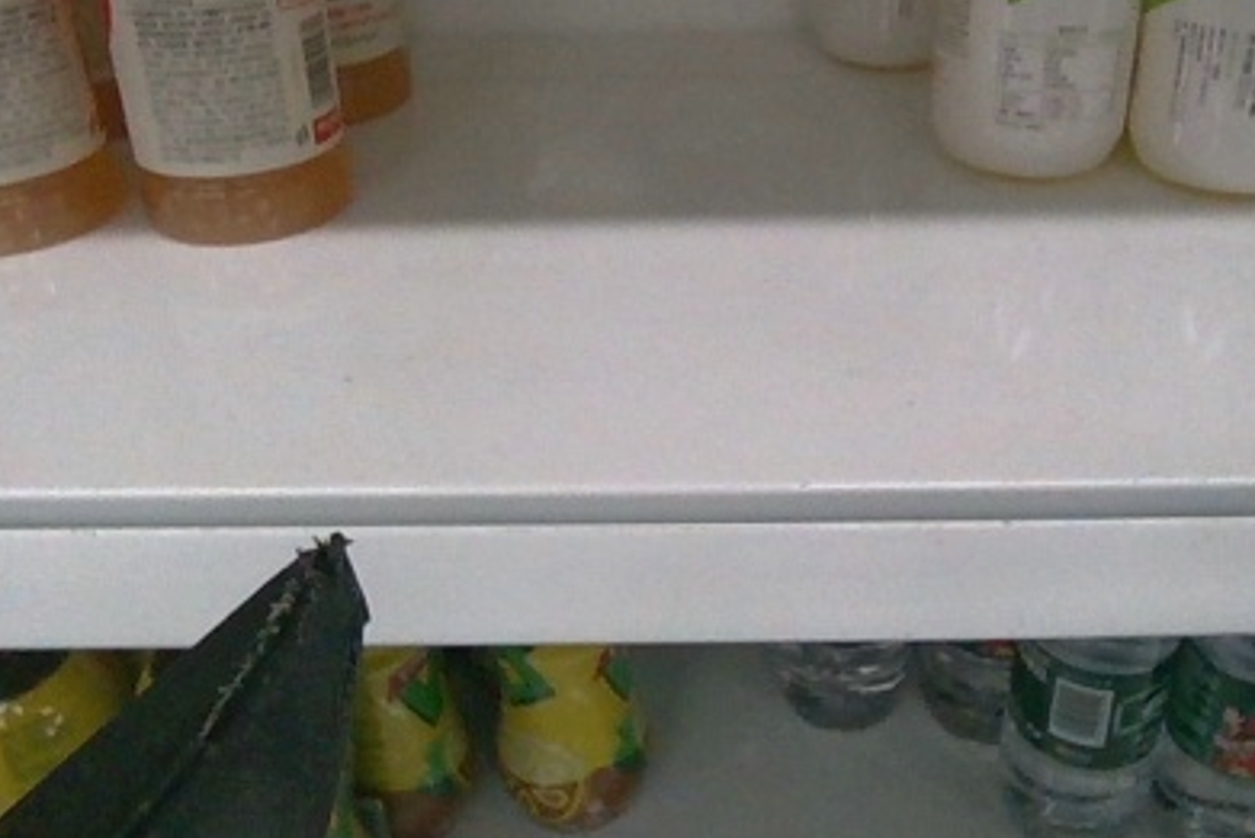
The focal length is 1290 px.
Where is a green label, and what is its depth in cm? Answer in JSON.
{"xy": [1092, 720], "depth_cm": 50.2}
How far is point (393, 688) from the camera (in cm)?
50.3
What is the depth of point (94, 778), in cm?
7.3
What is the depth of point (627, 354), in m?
0.337
